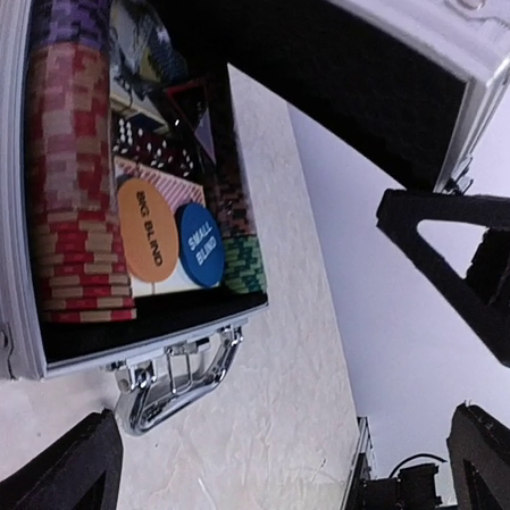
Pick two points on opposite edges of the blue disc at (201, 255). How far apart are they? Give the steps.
Actual size ≈ 4.8 cm
Edge pixels: (198, 204), (204, 286)
Apparent size = √((204 − 198)² + (286 − 204)²) = 82 px
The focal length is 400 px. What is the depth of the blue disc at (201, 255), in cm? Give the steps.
Distance = focal length × actual size / apparent size = 400 × 4.8 / 82 = 23.4 cm
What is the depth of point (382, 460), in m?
0.737
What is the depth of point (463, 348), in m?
0.677
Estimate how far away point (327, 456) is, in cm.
45.4
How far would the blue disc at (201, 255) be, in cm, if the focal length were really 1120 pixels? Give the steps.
Distance = focal length × actual size / apparent size = 1120 × 4.8 / 82 = 65.6 cm
